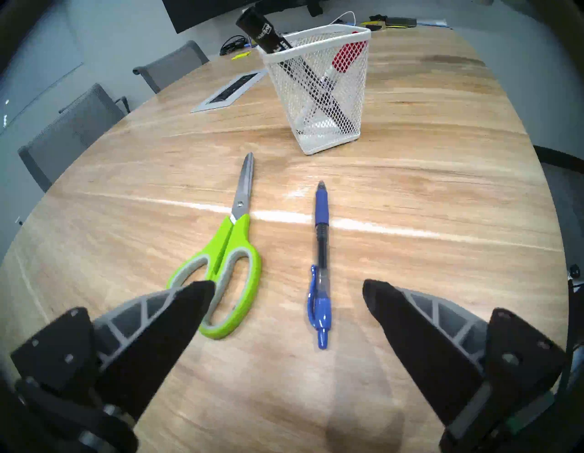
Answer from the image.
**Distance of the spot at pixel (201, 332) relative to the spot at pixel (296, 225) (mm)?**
109 mm

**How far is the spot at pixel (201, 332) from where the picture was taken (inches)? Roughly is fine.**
6 in

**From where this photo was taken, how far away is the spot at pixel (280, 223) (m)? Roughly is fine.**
0.20 m

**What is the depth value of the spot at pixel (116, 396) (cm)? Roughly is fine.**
5 cm

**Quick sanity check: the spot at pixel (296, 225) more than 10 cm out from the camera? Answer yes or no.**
Yes

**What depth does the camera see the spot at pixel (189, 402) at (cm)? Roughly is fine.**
12 cm

